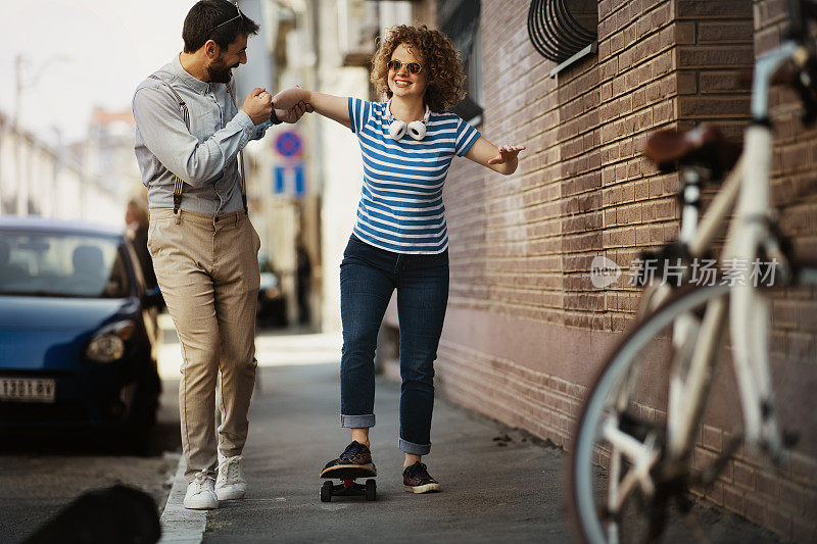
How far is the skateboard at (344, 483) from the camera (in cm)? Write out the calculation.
Endpoints: (320, 487), (376, 486)
Actual size ≈ 24.7 cm
Size in the image = √((376 - 320)² + (487 - 486)²) = 56 px
Focal length ≈ 1080 px
Distance = focal length × actual size / size in the image = 1080 × 24.7 / 56 = 476.4 cm
